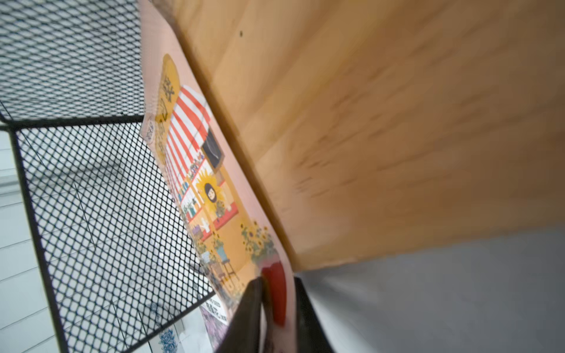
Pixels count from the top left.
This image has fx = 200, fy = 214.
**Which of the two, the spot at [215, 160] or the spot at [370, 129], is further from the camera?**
the spot at [215, 160]

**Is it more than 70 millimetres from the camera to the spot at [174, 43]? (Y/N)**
Y

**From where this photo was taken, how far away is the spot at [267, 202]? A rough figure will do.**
77 millimetres

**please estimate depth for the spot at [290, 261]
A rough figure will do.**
75 millimetres

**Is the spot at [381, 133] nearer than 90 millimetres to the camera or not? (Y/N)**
Y

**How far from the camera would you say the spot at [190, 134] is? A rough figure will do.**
105 millimetres

